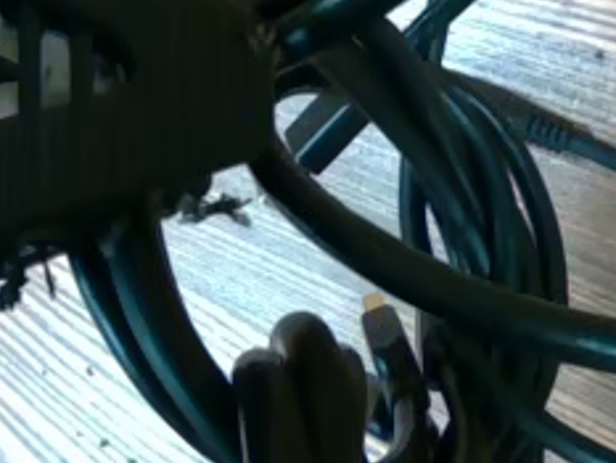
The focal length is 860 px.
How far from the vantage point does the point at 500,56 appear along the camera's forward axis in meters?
0.244

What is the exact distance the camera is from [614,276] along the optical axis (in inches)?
9.05

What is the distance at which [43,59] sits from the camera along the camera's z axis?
80 millimetres

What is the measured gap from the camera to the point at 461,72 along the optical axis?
0.249 metres

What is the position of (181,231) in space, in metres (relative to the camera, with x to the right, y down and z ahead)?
(-0.046, 0.000, 0.316)

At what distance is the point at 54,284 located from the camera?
13.94 inches

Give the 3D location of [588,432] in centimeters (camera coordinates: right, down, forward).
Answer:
(7.8, 5.6, 23.7)

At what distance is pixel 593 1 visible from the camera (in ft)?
0.748

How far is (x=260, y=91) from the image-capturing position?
91mm

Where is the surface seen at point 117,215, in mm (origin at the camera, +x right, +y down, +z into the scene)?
(-19, -2, 87)

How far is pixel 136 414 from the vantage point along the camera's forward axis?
33.6 cm

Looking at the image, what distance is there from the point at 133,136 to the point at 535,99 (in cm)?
17.7

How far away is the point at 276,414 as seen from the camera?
3.22 inches
